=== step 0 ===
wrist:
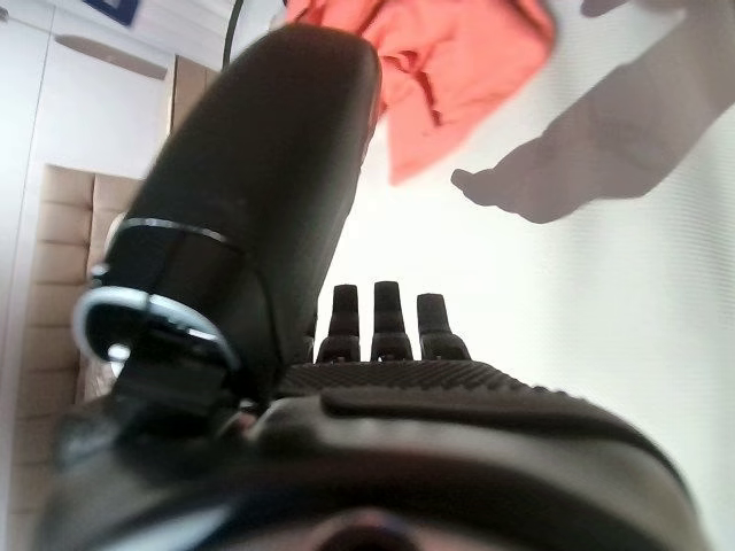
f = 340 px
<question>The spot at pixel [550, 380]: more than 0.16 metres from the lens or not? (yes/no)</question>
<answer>Yes.</answer>
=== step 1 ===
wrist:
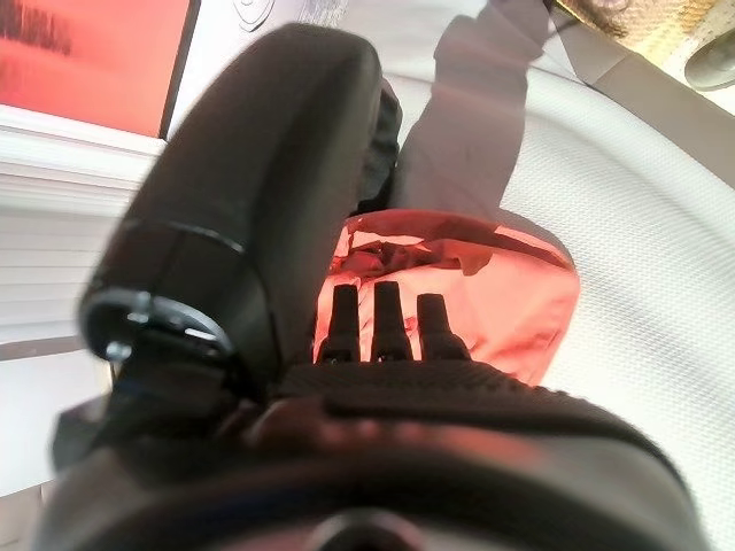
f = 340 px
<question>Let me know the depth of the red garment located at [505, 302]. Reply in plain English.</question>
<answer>The z-distance from the camera to the red garment located at [505, 302] is 0.268 metres.</answer>
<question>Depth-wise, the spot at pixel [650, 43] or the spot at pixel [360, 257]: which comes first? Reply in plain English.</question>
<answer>Between the spot at pixel [360, 257] and the spot at pixel [650, 43], the nearer to the camera turns out to be the spot at pixel [360, 257].</answer>
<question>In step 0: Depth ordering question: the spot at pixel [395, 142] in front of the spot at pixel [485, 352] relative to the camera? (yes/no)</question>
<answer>No.</answer>
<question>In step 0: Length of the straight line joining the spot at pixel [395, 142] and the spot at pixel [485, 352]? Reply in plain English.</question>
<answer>The spot at pixel [395, 142] and the spot at pixel [485, 352] are 0.228 metres apart.</answer>
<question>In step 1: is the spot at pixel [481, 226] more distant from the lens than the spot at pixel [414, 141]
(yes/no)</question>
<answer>No.</answer>
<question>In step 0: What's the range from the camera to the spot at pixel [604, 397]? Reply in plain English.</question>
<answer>The image puts the spot at pixel [604, 397] at a depth of 0.260 metres.</answer>
